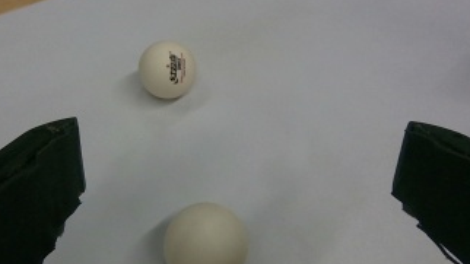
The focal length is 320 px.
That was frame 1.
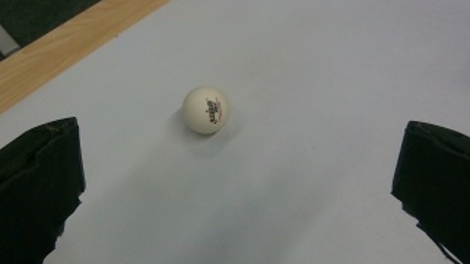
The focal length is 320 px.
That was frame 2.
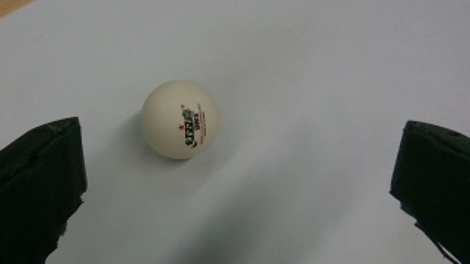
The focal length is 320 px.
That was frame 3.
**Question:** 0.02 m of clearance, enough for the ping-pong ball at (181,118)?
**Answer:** Nope

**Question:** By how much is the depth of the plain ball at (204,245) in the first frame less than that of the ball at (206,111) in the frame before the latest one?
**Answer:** 0.114 m

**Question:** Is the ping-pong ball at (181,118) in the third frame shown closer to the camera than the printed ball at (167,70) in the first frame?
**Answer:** Yep

